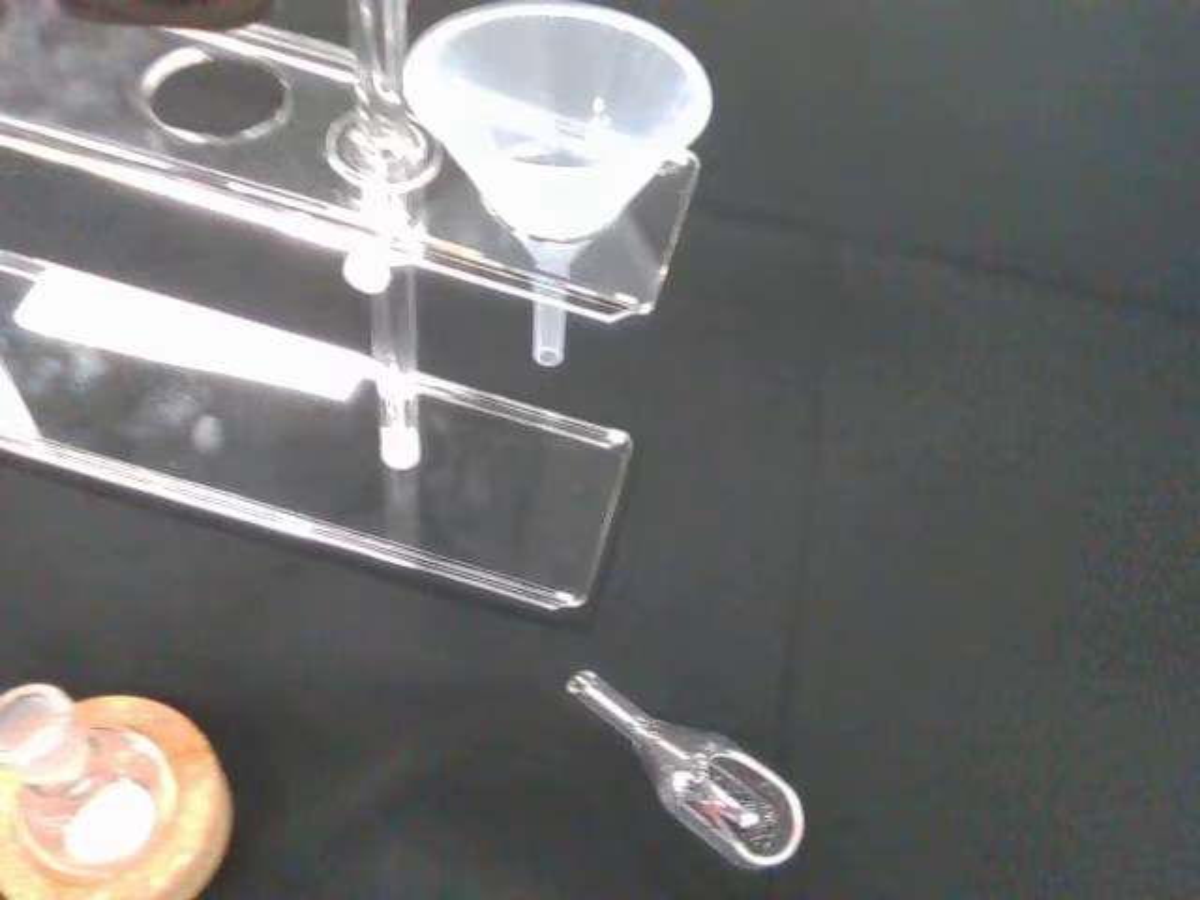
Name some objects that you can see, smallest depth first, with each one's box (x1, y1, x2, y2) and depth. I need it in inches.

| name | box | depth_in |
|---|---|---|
| translucent plastic funnel | [403, 2, 712, 240] | 14.2 |
| round cork stand | [0, 698, 232, 900] | 15.7 |
| clear glass scoop | [566, 671, 804, 868] | 17.7 |
| clear acrylic rack | [0, 0, 699, 611] | 20.7 |

